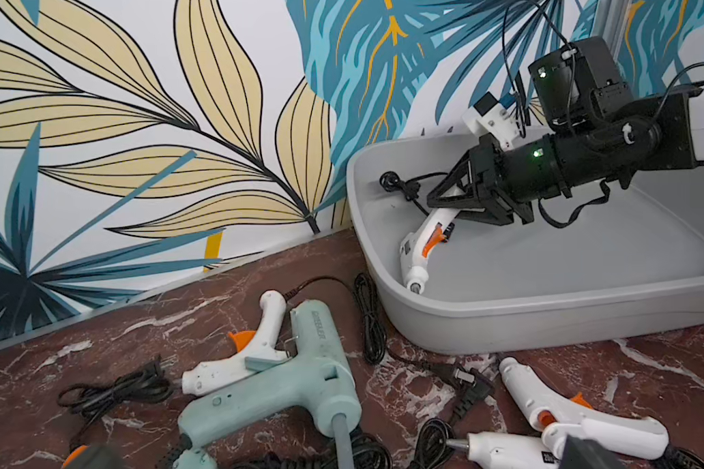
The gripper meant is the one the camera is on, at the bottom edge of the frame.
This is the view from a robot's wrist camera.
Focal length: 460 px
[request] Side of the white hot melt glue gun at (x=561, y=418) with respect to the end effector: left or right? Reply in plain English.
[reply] For the white hot melt glue gun at (x=561, y=418), it's right.
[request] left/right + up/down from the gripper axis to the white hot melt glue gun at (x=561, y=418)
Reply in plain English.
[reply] To center the white hot melt glue gun at (x=561, y=418) on the tool axis, the gripper moves 18.0 cm to the right and 23.0 cm down.
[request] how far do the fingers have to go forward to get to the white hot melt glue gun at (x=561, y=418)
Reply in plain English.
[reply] 19.5 cm from the fingertips.
